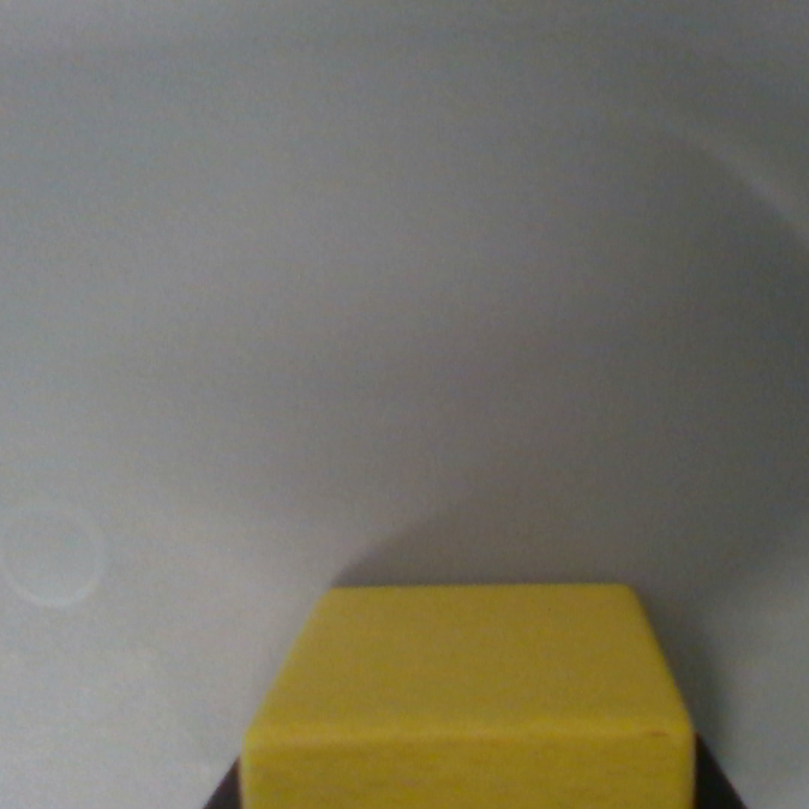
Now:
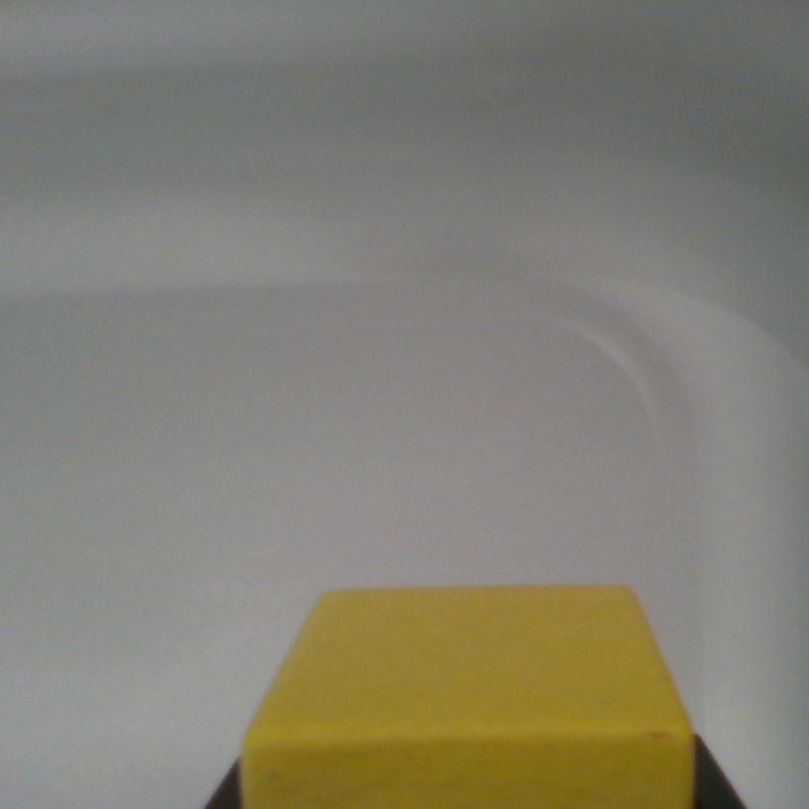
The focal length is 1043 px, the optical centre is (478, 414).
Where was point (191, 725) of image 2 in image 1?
out of view
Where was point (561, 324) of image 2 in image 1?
[654, 121]
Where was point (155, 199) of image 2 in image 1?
out of view
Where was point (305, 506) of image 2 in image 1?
[135, 501]
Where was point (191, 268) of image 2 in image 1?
out of view
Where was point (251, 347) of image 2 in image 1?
[12, 172]
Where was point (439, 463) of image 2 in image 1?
[402, 414]
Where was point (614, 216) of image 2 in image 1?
out of view
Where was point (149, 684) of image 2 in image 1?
out of view
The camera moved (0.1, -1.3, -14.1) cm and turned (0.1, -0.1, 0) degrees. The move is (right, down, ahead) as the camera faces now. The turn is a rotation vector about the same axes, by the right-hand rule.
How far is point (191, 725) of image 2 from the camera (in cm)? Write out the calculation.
Same point in image 1: out of view, so can't triangulate
Estimated depth ≈ 29.6 cm
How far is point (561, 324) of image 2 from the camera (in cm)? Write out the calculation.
Same point in image 1: (654, 121)
Lens distortion: small
Corrected for the turn = (654, 121) rotated by (-0.1, 0.1, 0) degrees = (656, 123)
Disparity in y = 123 - 324 = -201 px
Pixels from centre = 123 - 414 = -291 px
Depth = (focal length * move down - pixels from centre * move ahead) / disparity = (1043 * (-1.3) - (-291) * (-14.1)) / (-201) = (-1355.9 - 4103.1) / (-201) = -5459 / (-201) = 27.2 cm
